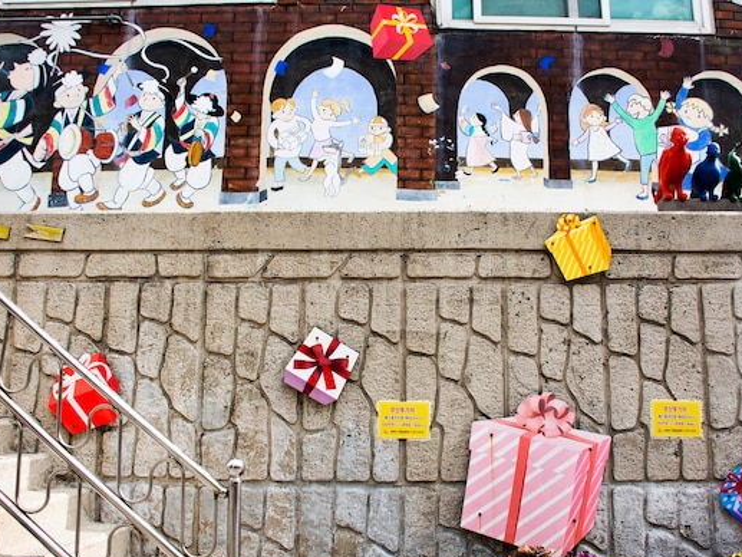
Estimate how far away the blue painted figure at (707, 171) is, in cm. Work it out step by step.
Edge pixels: (711, 142), (709, 200)
Actual size ≈ 32.0 cm
Apparent size = √((711 − 709)² + (200 − 142)²) = 58 px
Focal length ≈ 620 px
Distance from the camera = focal length × actual size ÷ apparent size = 620 × 32.0 ÷ 58 = 342.1 cm
